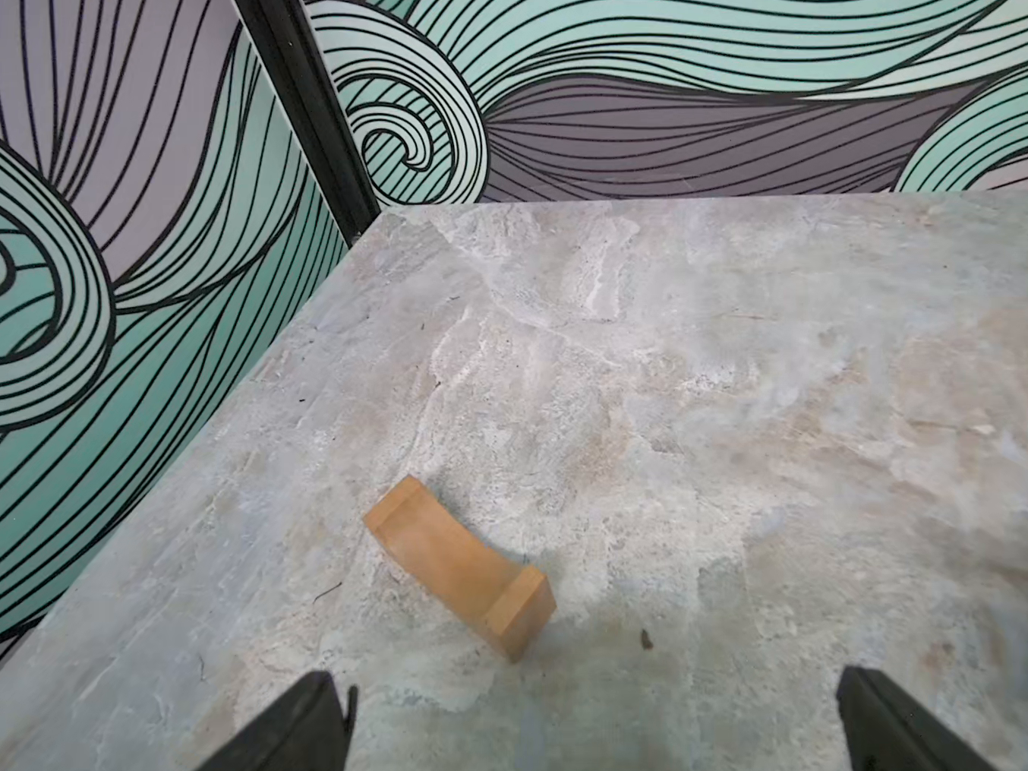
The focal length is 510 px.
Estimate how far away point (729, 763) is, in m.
0.15
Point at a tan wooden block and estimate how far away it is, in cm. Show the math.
Pixel: (496, 592)
Edges: (386, 495), (540, 629)
Size in the image = sqrt((540 - 386)^2 + (629 - 495)^2) = 204 px
Actual size: about 7.7 cm
Depth = focal length * actual size / size in the image = 510 * 7.7 / 204 = 19.2 cm
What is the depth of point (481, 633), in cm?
17.6
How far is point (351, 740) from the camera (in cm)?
16.7
